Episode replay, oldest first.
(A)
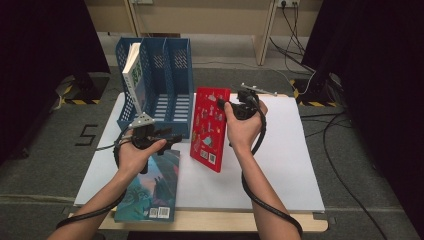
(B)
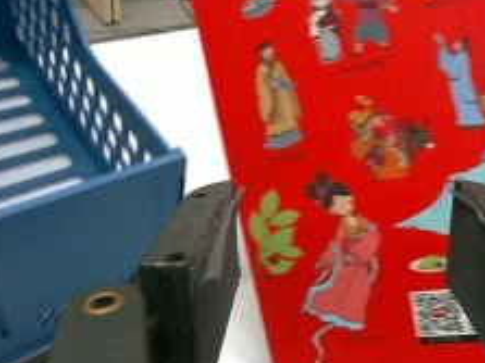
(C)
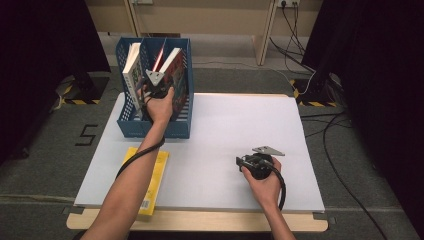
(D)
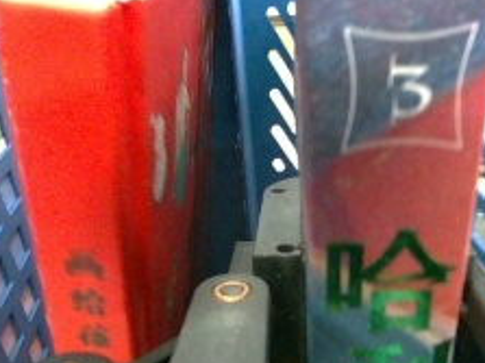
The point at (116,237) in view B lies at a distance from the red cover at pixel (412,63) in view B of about 14.6 centimetres.
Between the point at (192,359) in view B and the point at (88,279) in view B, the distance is 16.5 centimetres.
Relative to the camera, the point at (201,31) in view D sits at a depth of 12.9 centimetres.
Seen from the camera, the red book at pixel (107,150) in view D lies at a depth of 5.3 centimetres.
